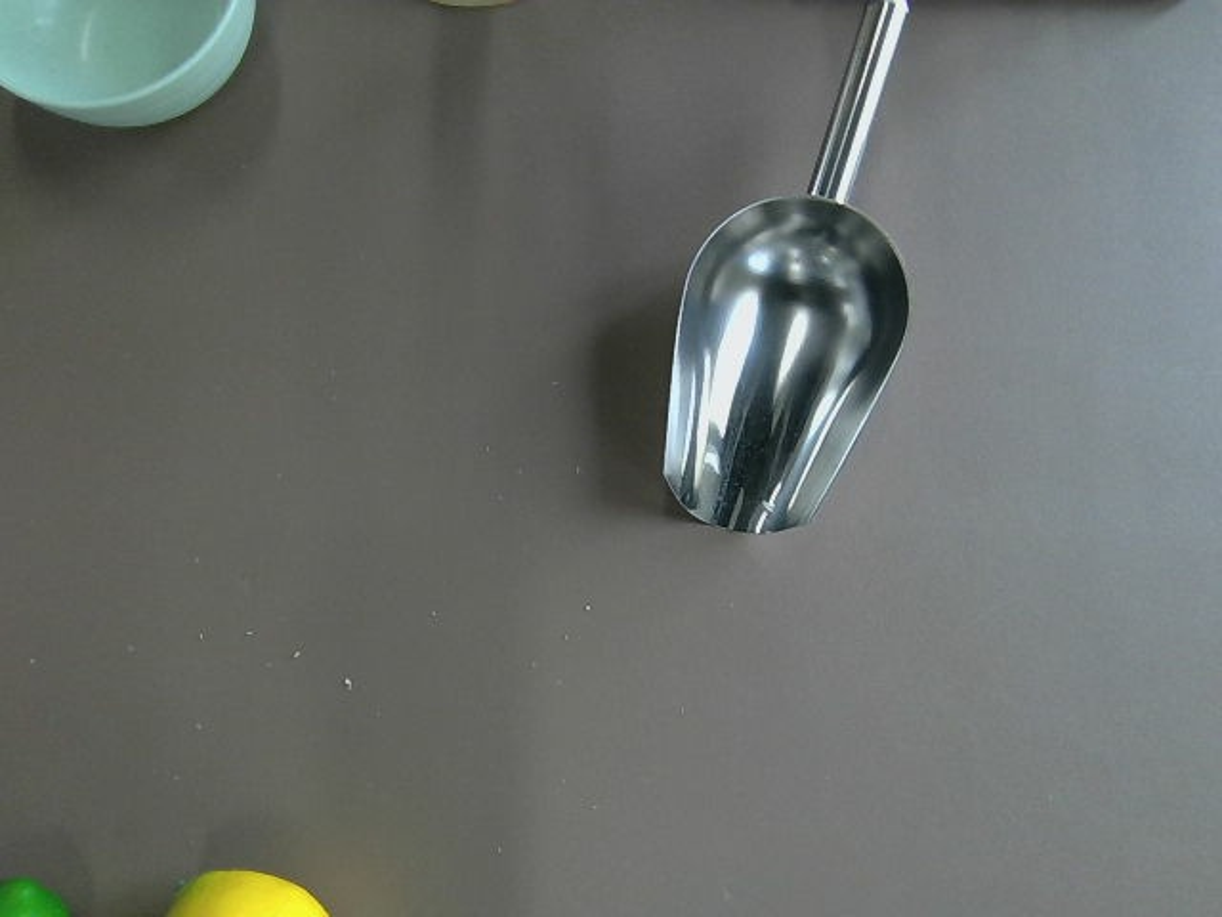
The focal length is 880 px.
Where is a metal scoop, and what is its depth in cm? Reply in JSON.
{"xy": [795, 295], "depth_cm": 39.7}
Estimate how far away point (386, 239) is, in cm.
42.9
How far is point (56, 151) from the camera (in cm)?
43.9
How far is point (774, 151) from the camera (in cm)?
43.1
